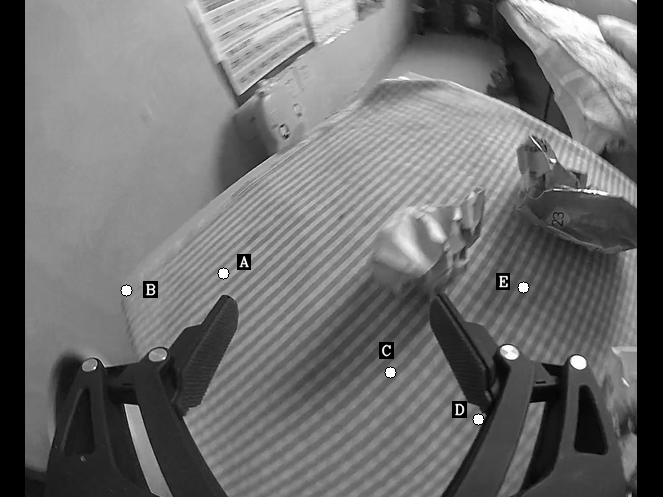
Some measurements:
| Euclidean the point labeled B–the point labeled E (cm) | 40 |
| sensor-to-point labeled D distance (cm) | 13 |
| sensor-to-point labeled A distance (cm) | 24 |
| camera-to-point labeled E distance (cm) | 17 |
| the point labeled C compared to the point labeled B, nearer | point labeled C |
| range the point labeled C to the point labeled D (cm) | 7 |
